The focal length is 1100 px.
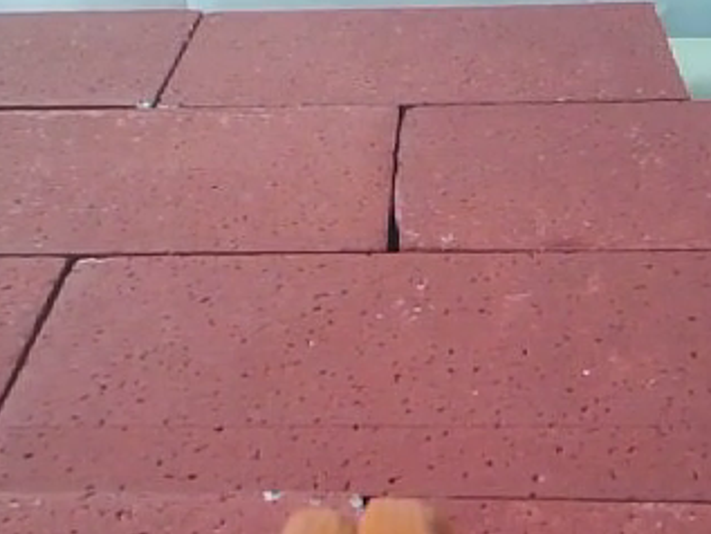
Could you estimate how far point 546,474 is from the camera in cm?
29.6

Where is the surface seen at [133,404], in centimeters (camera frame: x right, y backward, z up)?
(-6.6, -32.9, -4.1)

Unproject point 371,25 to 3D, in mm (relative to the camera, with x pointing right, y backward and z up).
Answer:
(8, -568, 123)

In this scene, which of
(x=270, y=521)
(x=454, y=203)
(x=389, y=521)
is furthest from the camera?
(x=454, y=203)

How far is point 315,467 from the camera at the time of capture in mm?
303

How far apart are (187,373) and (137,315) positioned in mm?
38

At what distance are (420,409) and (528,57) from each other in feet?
0.836

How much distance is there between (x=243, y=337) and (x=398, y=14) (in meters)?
0.279

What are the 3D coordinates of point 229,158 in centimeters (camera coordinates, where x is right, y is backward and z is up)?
(-5.2, -45.6, 4.5)

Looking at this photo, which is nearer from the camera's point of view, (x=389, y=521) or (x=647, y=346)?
(x=389, y=521)

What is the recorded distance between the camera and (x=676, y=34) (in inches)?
26.42

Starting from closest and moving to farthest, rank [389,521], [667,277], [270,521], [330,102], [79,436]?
[389,521], [270,521], [79,436], [667,277], [330,102]

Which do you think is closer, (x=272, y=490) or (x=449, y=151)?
(x=272, y=490)

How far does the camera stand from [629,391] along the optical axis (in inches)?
12.68

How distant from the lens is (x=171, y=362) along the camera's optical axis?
345 mm

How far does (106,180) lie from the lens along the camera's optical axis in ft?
1.463

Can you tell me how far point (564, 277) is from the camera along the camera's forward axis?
0.372m

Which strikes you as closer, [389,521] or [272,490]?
[389,521]

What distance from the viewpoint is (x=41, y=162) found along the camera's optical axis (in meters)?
0.462

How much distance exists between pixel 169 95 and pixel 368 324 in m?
0.204

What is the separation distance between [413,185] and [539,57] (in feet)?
0.433

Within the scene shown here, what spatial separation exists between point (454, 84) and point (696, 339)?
0.671 ft

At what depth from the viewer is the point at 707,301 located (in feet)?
1.168
